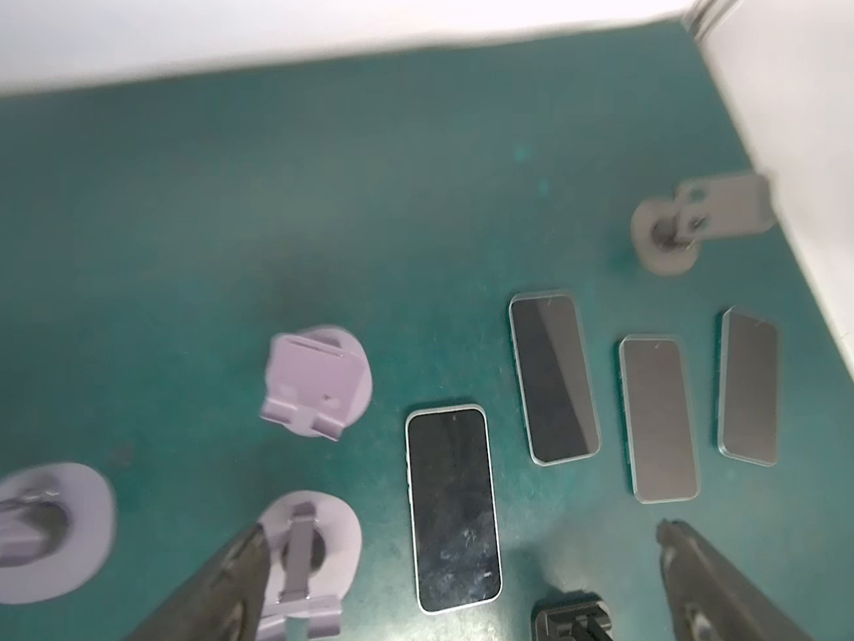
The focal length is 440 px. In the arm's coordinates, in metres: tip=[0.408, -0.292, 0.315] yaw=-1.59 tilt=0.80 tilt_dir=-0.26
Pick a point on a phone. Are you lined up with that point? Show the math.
Phone: at (446, 433)
Spot straight below the gripper: (380, 476)
Offset right in the picture ≈ 0.056 m
Offset up in the picture ≈ 0.034 m
Picture right, in the arm's axes = (cos(yaw), sin(yaw)) = (cos(-1.59), sin(-1.59)) = (-0.019, -1.000)
Picture up, in the arm's axes = (-sin(yaw), cos(yaw)) = (1.000, -0.019)
Move = offset right × picture right + offset up × picture up = 0.056 × (-0.019, -1.000) + 0.034 × (1.000, -0.019) = (0.033, -0.057) m
New position = tip + move = (0.408, -0.292) + (0.033, -0.057) = (0.441, -0.349) m
Length of the move = √(0.033² + (-0.057)²) = 0.066 m
Lined up (within 0.02 m)? 0.066 ≥ 0.02, so no
